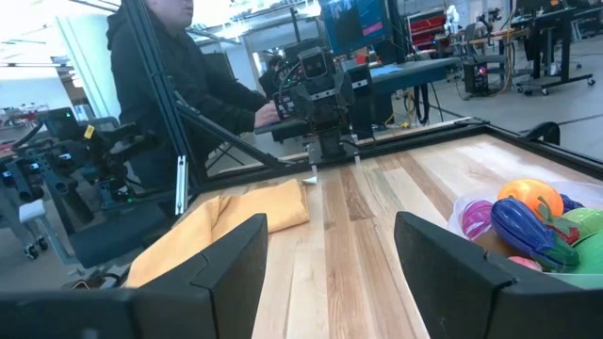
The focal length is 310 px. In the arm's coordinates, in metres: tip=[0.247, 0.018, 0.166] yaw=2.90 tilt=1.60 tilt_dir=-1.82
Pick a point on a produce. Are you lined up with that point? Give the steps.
Produce: pixel (528, 226)
Spot straight below the gripper: below the picture
Gap right in the picture ≈ 0.166 m
Gap up in the picture ≈ 0.135 m
Picture right, in the arm's axes = (cos(yaw), sin(yaw)) = (cos(2.90), sin(2.90)) = (-0.971, 0.239)
Picture up, in the arm's axes = (-sin(yaw), cos(yaw)) = (-0.239, -0.971)
Move = gap right × picture right + gap up × picture up = 0.166 × (-0.971, 0.239) + 0.135 × (-0.239, -0.971) = (-0.193, -0.091) m
Target = tip + move = (0.247, 0.018) + (-0.193, -0.091) = (0.054, -0.073) m
Length of the move = √((-0.193)² + (-0.091)²) = 0.213 m
Lined up (within 0.02 m)? 0.213 ≥ 0.02, so no
